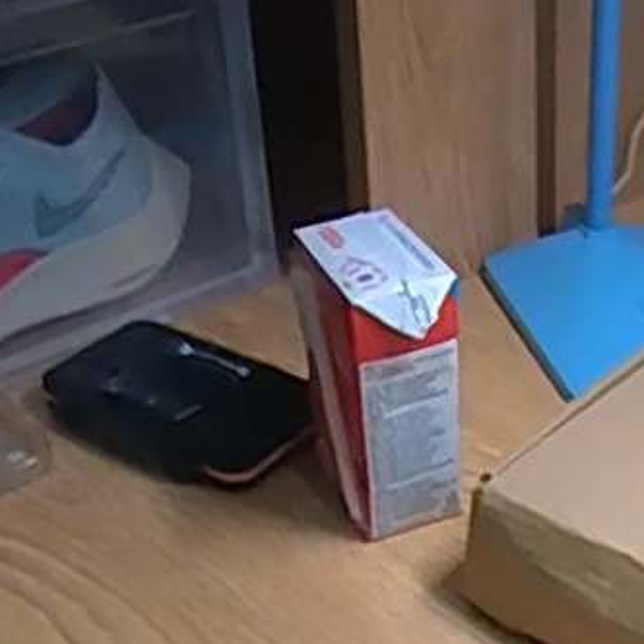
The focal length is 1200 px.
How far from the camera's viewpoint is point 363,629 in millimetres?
416

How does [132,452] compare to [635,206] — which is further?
[635,206]

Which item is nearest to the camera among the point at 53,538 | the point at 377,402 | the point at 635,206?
the point at 377,402

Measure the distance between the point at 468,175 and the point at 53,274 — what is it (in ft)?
0.680

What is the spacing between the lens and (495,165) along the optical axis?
1.961 feet

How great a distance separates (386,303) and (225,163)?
22.4 centimetres

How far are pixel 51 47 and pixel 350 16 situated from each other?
4.98 inches

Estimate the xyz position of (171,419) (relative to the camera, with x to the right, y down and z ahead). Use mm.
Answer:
(-63, 42, 510)

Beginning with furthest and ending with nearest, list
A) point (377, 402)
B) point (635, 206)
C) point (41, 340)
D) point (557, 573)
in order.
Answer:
point (635, 206)
point (41, 340)
point (377, 402)
point (557, 573)

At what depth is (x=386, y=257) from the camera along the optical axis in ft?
1.390

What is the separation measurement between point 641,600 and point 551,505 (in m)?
0.044

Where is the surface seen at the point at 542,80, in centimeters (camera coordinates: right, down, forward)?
(10.9, -11.9, 59.4)

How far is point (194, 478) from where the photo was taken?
0.490 meters

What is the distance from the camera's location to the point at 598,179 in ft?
1.891

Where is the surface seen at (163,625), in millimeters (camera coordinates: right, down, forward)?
(-57, 109, 430)

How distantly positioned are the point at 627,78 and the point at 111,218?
276 mm

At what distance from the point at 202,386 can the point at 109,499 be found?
6.5 centimetres

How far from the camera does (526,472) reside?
0.403 meters

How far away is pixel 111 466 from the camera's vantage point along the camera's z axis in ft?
1.650

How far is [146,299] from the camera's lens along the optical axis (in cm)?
60.6

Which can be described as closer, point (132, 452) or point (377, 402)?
point (377, 402)

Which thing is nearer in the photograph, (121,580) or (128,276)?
(121,580)

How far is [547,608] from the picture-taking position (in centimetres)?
38.8
